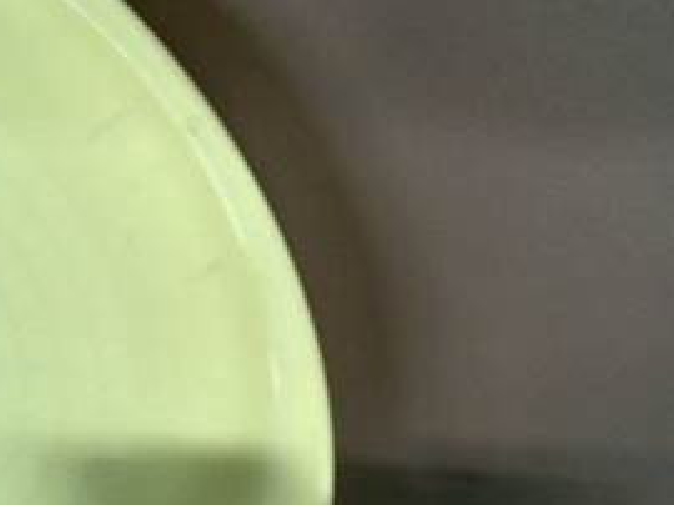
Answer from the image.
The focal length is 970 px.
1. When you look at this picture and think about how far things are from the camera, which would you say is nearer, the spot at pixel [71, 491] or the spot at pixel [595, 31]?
The spot at pixel [595, 31]
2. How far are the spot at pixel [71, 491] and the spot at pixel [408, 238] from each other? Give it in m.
0.071 m
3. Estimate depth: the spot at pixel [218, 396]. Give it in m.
0.145 m
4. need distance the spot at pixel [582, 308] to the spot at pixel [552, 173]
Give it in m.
0.020 m
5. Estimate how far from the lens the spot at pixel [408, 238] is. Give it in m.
0.138 m
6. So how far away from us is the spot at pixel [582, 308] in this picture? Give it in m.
0.139 m
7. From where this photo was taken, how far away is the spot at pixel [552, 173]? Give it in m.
0.132 m
